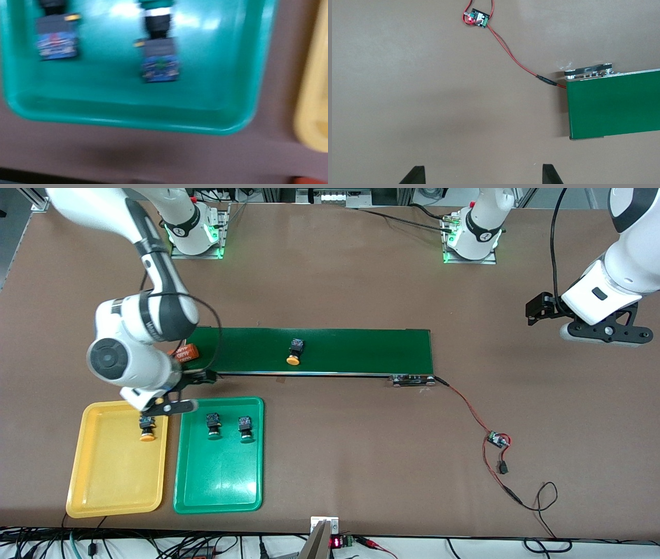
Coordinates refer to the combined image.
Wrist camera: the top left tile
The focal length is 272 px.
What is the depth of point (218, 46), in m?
0.272
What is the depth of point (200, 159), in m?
0.310
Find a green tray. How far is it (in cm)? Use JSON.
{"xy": [113, 110], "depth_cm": 29.0}
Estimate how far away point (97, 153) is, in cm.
31.6
